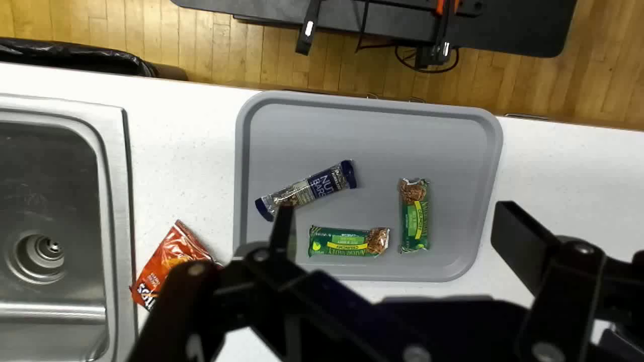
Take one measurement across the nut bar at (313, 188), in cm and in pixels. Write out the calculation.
True size ≈ 16.3 cm
Edges: (258, 212), (354, 172)
Size in the image = sqrt((354 - 258)^2 + (212 - 172)^2) = 104 px
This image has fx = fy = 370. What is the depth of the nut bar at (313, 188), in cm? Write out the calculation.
Depth = focal length * true size / size in the image = 370 * 16.3 / 104 = 58.0 cm
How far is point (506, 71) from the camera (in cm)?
146.0
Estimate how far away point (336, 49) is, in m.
1.381
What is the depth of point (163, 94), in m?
0.526
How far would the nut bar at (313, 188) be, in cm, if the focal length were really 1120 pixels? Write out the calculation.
Depth = focal length * true size / size in the image = 1120 * 16.3 / 104 = 175.5 cm
